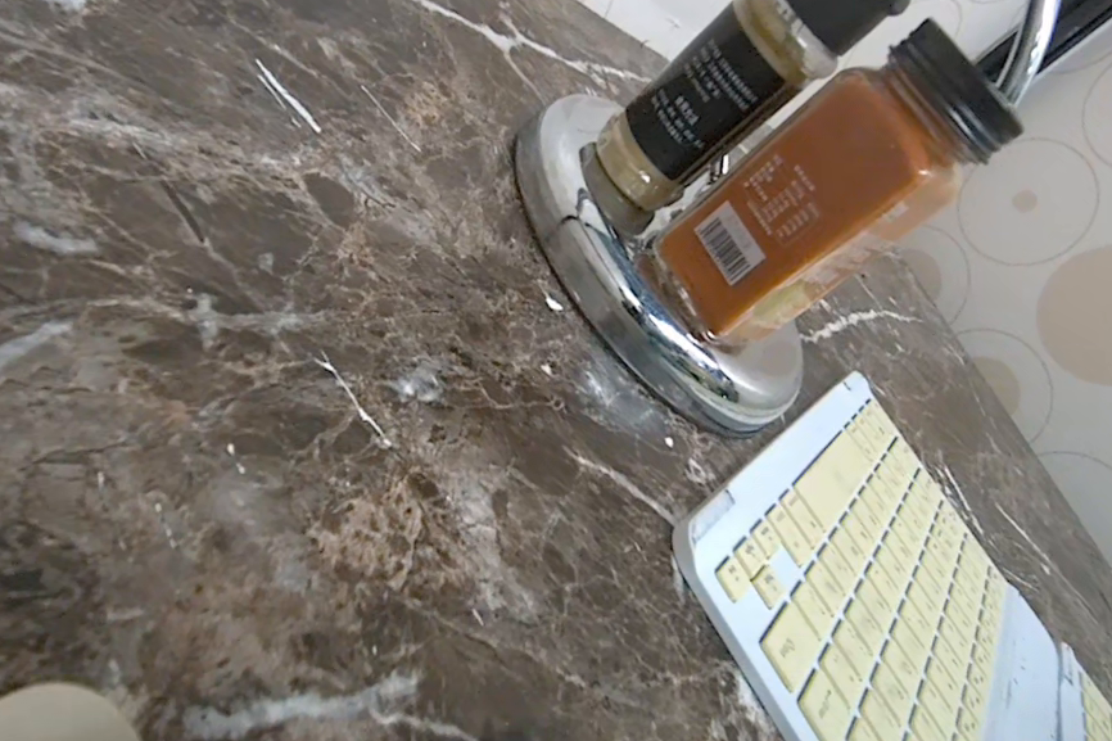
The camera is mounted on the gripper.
The orange spice jar located at (855,168) has a width of 4.6cm.
The photo places the orange spice jar located at (855,168) at a depth of 25.5cm.
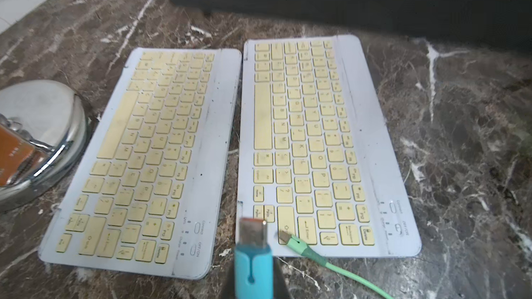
The photo places the keyboard located at (135,220) at a depth of 21.1cm.
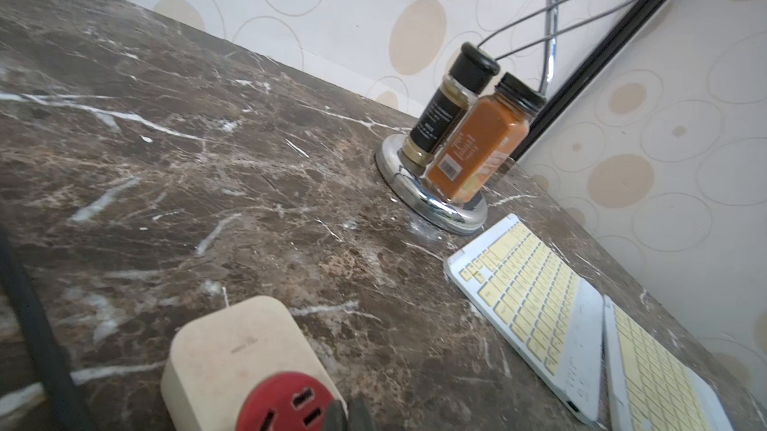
The photo places the orange spice jar at a depth of 25.9cm.
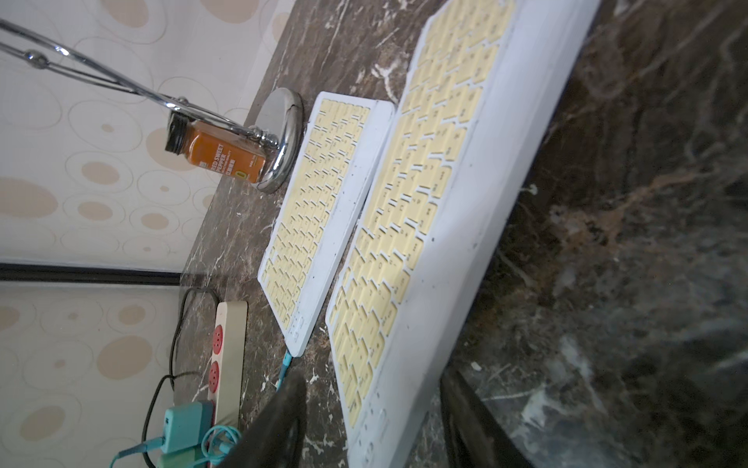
The photo places the keyboard located at (349,122) at a depth of 25.9cm.
